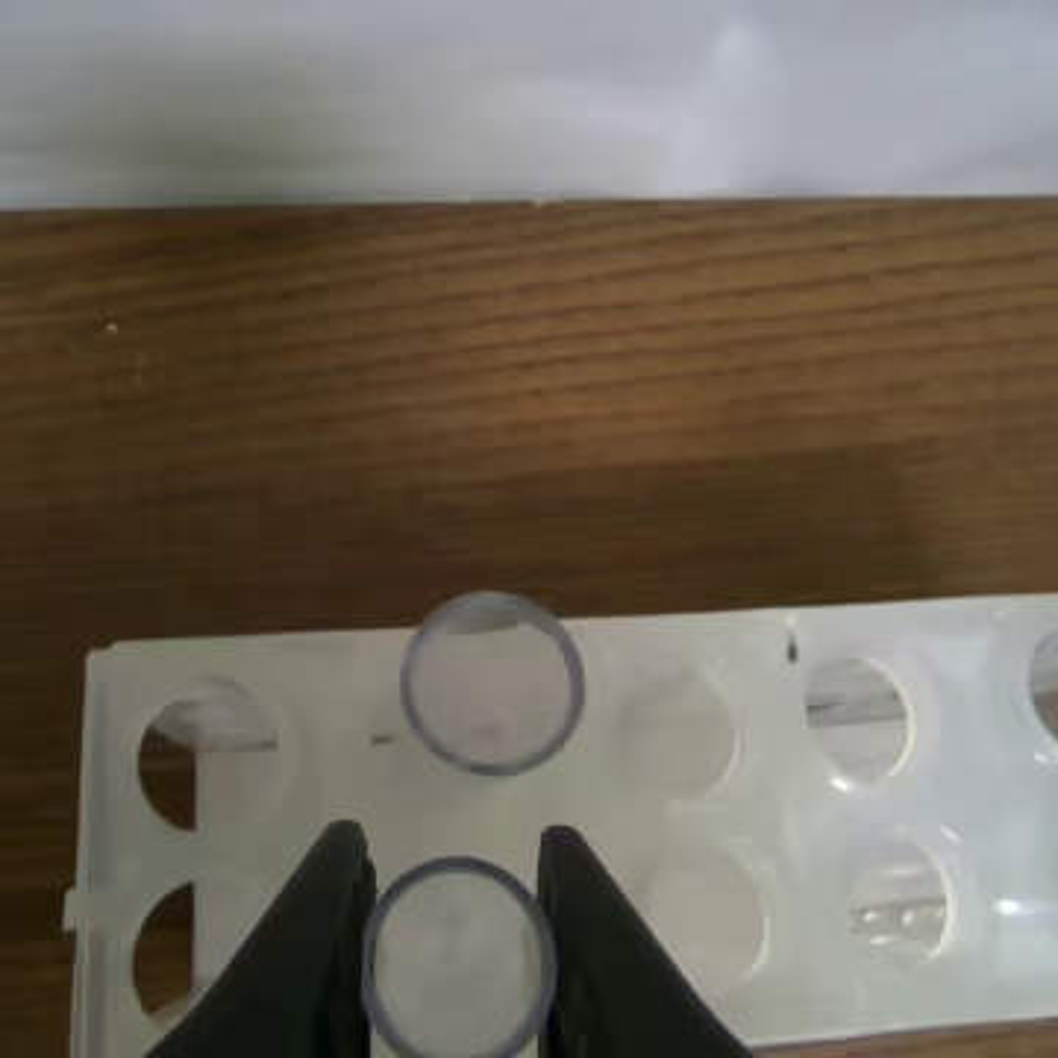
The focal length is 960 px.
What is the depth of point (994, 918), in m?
0.122
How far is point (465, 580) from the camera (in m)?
0.223
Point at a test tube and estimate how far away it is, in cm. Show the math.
Pixel: (492, 689)
Edge pixels: (401, 683), (583, 683)
Apparent span = 583 - 401 = 182 px
Actual span ~ 2.4 cm
Depth = focal length * actual span / apparent span = 960 * 2.4 / 182 = 12.7 cm
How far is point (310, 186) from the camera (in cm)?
25.3
